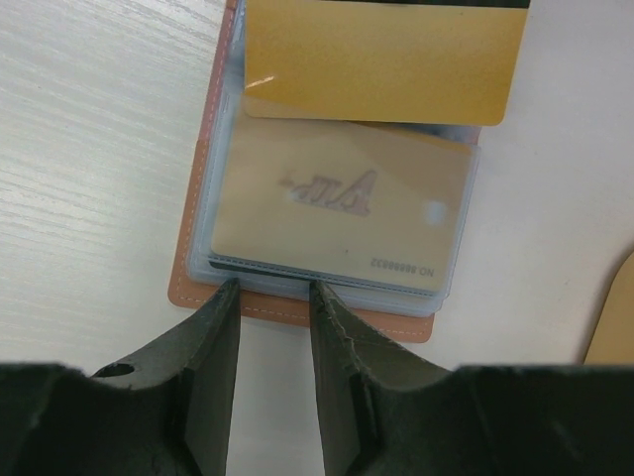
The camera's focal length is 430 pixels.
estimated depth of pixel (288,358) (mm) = 166
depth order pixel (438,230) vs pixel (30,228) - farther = pixel (438,230)
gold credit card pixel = (380,59)
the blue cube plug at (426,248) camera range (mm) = not visible
